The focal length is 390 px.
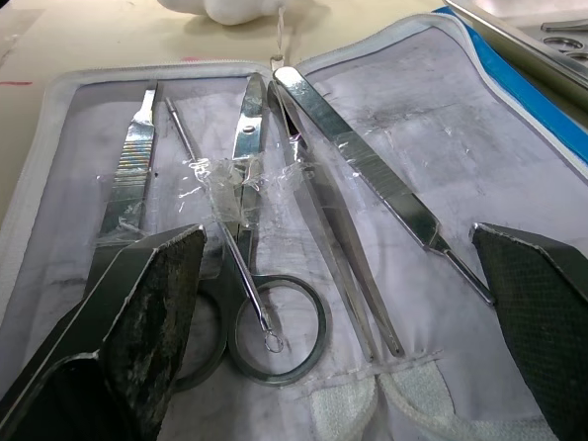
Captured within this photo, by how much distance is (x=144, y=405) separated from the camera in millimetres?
65

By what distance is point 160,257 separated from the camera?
2.82 inches

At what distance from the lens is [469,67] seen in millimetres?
144

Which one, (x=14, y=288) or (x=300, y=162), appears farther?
(x=300, y=162)

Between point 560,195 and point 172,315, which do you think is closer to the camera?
point 172,315

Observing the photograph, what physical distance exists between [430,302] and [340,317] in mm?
22

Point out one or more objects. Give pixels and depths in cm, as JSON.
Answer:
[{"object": "instruments", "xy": [320, 206], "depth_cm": 11.3}]

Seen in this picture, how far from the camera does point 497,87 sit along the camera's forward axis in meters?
0.134

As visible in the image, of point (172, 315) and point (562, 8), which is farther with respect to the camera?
point (562, 8)

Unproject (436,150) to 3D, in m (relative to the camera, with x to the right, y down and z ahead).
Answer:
(0.046, -0.023, 0.124)

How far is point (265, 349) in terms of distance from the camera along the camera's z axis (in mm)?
90

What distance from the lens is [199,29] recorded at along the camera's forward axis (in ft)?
0.769

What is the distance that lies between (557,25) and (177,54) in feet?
0.723

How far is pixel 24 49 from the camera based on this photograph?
22.6 cm

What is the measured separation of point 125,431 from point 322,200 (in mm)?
75

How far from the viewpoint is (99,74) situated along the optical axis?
155 millimetres

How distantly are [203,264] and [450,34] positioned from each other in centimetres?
13.4

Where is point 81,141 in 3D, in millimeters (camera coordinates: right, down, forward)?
(-75, -28, 135)
